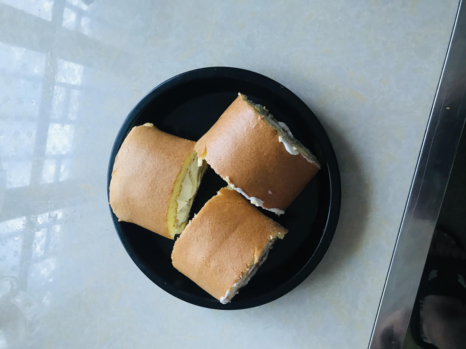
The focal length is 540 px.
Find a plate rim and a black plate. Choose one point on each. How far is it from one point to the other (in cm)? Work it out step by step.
Plate rim: pixel (328, 161), depth: about 44.4 cm
Black plate: pixel (301, 217), depth: about 46.5 cm
Offset across the image: about 5.2 cm
Depth offset = 46.5 - 44.4 = 2.1 cm
Distance = sqrt(offset across the image^2 + depth offset^2) = sqrt(5.2^2 + 2.1^2) = 5.6 cm
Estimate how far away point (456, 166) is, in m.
0.44
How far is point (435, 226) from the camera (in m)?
0.45
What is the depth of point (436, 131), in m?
0.45
